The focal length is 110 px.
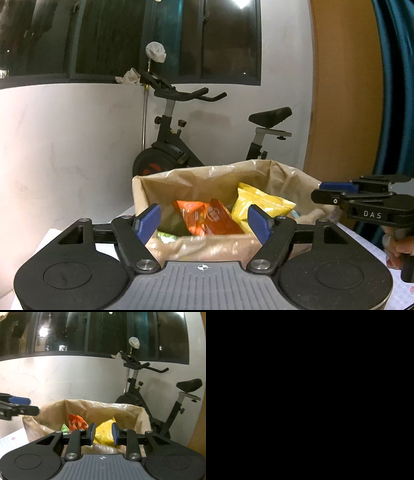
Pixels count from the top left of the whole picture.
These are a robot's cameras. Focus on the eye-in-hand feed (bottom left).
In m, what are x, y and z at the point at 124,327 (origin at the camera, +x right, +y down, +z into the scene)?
(0.392, -1.242, 1.614)

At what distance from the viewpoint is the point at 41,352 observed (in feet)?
3.601

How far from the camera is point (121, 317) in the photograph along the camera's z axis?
154.0cm

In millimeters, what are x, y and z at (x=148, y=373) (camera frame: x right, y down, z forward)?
(592, -301, 1295)

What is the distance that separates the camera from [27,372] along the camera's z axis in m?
0.946

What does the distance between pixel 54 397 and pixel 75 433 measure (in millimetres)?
1203

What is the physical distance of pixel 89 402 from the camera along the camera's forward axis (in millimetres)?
364

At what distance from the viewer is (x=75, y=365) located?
122.2 cm

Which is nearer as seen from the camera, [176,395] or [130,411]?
[130,411]

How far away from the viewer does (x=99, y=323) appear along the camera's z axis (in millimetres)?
1407

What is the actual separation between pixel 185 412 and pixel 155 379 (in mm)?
548

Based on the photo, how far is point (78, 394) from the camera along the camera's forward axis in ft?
4.285

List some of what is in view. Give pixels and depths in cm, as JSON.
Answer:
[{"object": "exercise bike", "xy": [139, 396], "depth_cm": 113.1}]

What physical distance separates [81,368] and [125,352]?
2.826 ft

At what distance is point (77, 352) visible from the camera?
1.315 m

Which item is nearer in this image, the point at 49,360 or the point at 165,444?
the point at 165,444

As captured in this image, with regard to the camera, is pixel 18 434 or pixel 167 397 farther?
pixel 167 397

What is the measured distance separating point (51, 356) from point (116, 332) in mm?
1137
